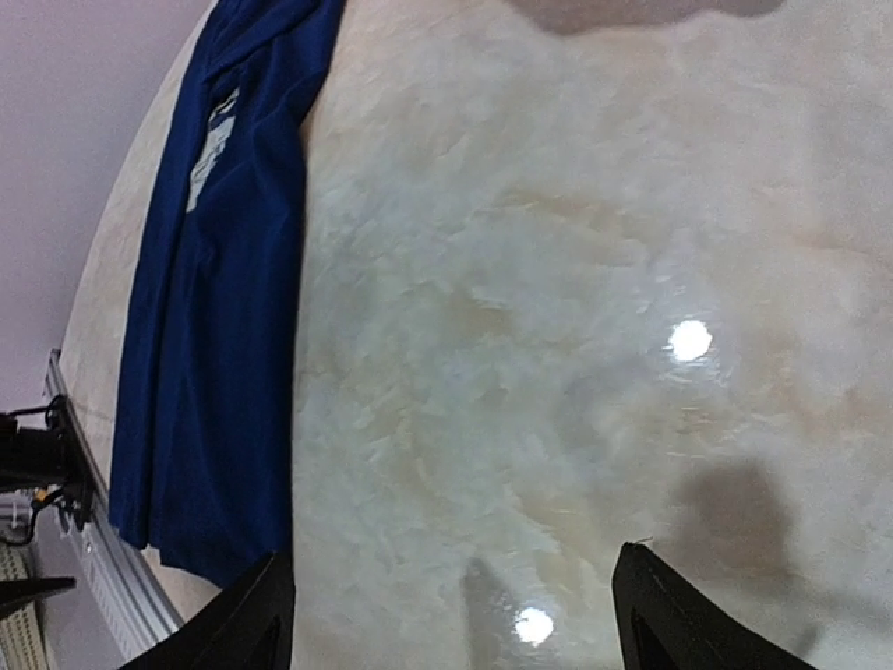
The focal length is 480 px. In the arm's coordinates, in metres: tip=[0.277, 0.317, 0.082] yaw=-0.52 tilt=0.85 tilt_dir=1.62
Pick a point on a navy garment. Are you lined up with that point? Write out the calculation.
Navy garment: at (200, 492)
Spot straight below the gripper: (563, 527)
Error right in the image ≈ -0.213 m
Error up in the image ≈ 0.002 m
Image right, in the arm's axes = (cos(yaw), sin(yaw)) = (cos(-0.52), sin(-0.52)) = (0.868, -0.497)
Image up, in the arm's axes = (-sin(yaw), cos(yaw)) = (0.497, 0.868)
Move = error right × image right + error up × image up = -0.213 × (0.868, -0.497) + 0.002 × (0.497, 0.868) = (-0.184, 0.108) m
New position = tip + move = (0.277, 0.317) + (-0.184, 0.108) = (0.093, 0.425) m
Distance to move = √((-0.184)² + 0.108²) = 0.213 m
Lined up (within 0.02 m)? 0.213 ≥ 0.02, so no
